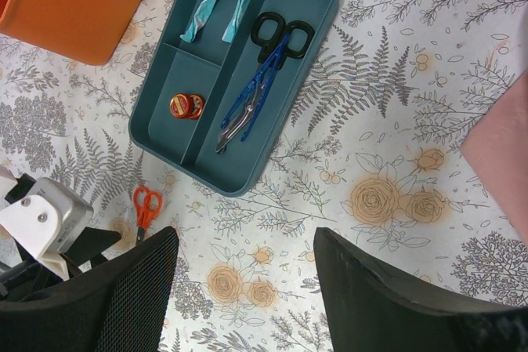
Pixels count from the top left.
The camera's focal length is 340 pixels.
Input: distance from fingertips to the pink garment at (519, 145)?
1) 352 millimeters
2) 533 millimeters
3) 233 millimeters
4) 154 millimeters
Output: 3)
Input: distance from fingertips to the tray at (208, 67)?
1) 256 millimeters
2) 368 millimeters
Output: 1)
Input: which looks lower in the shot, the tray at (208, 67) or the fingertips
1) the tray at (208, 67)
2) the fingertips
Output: 2)
